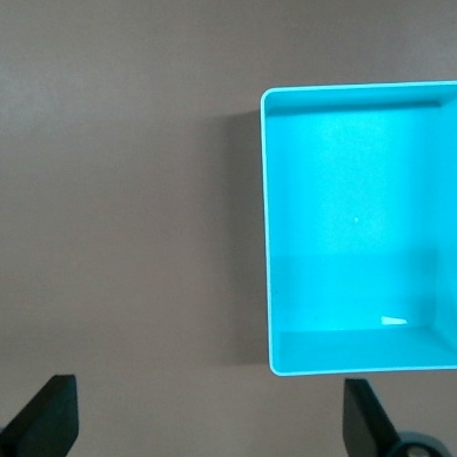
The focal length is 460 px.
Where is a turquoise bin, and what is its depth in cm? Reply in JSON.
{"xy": [376, 167], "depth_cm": 57.4}
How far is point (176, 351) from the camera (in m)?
0.61
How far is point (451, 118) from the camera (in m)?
0.54
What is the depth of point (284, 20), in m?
0.55
